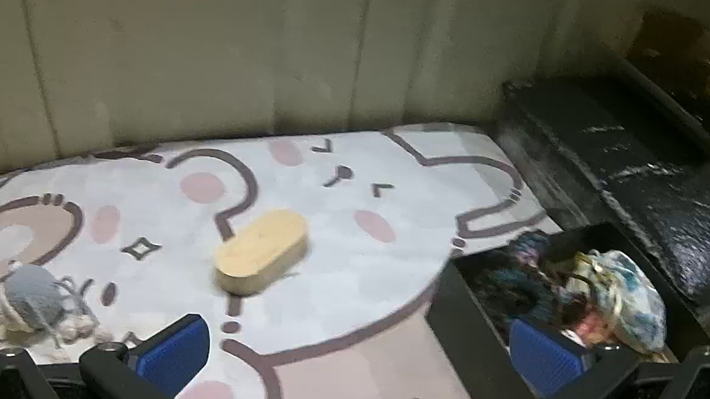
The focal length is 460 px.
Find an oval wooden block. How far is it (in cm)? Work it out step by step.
Position in the image: (263, 251)
Endpoints: (242, 227), (278, 277)
Apparent size = sqrt((278 - 242)**2 + (277 - 227)**2) = 62 px
Real size ~ 5.2 cm
Depth = focal length * real size / apparent size = 460 * 5.2 / 62 = 38.6 cm
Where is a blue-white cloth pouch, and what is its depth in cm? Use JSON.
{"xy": [627, 296], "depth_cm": 29.6}
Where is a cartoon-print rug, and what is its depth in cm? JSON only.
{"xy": [335, 195], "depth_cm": 45.1}
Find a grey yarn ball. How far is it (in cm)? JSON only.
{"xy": [32, 296], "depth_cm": 26.8}
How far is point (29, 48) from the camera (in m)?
0.34
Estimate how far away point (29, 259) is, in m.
0.34
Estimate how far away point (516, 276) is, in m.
0.31
